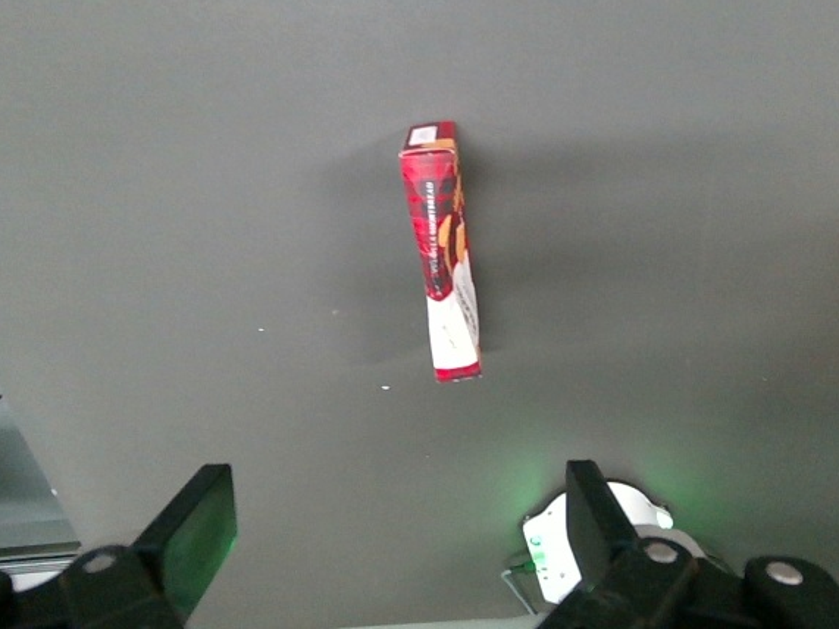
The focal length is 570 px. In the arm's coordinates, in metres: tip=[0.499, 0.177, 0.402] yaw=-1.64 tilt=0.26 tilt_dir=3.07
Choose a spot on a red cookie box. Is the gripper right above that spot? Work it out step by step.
Red cookie box: pixel (445, 250)
Where the gripper would land: (418, 190)
Gap right in the image ~ 0.021 m
Gap up in the image ~ -0.052 m
Image right, in the arm's axes = (cos(yaw), sin(yaw)) = (cos(-1.64), sin(-1.64)) = (-0.069, -0.998)
Image up, in the arm's axes = (-sin(yaw), cos(yaw)) = (0.998, -0.069)
Move = gap right * image right + gap up * image up = 0.021 * (-0.069, -0.998) + (-0.052) * (0.998, -0.069) = (-0.053, -0.017) m
Goal = tip + move = (0.499, 0.177) + (-0.053, -0.017) = (0.446, 0.160) m
Distance to move = sqrt((-0.053)**2 + (-0.017)**2) = 0.056 m
Lined up (within 0.02 m)? 0.056 >= 0.02, so no
